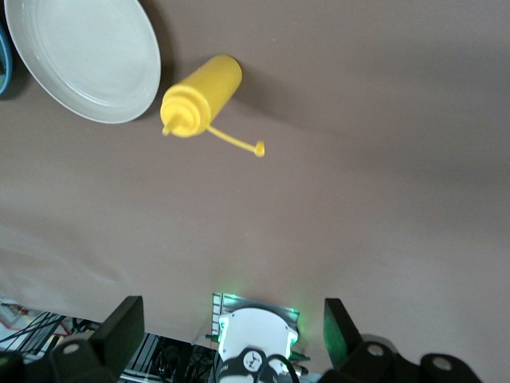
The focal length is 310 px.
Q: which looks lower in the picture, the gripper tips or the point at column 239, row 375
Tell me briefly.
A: The point at column 239, row 375 is lower in the picture.
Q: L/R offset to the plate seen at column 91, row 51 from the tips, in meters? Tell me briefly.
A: Around 0.206 meters to the left.
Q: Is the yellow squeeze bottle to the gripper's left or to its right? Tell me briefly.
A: Left, I think.
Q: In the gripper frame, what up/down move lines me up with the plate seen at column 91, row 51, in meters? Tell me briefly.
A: You'd move 0.217 meters up.
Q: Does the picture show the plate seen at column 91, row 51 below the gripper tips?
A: No.
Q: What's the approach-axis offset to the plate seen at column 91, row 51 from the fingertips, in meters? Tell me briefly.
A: It's 0.268 meters.
